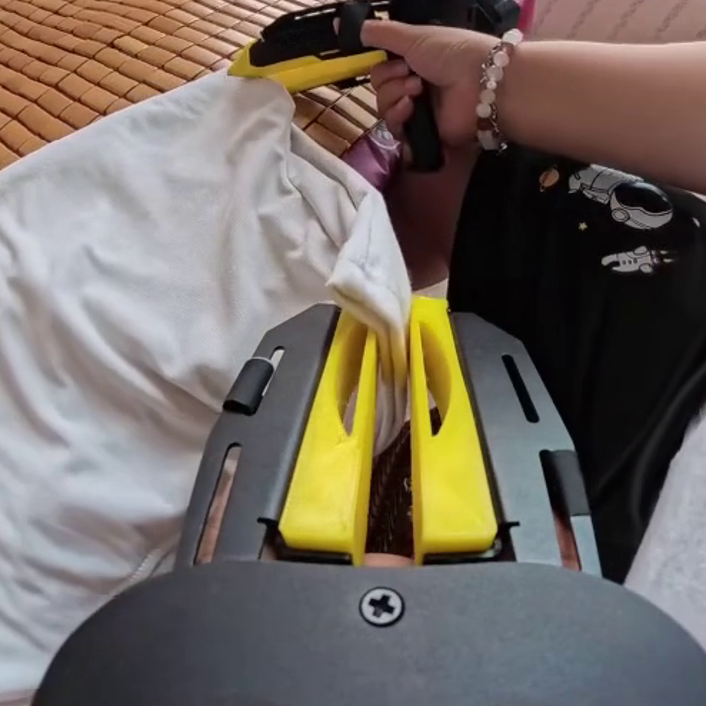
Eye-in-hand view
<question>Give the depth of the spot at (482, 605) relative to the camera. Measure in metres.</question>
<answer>about 0.049 metres</answer>
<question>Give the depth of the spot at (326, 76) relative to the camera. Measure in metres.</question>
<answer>about 0.232 metres</answer>
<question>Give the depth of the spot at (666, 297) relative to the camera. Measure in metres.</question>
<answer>about 0.157 metres</answer>
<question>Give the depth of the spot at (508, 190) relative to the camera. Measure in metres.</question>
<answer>about 0.225 metres</answer>
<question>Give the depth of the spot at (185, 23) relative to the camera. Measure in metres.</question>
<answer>about 0.291 metres</answer>
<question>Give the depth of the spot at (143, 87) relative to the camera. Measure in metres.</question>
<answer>about 0.253 metres</answer>
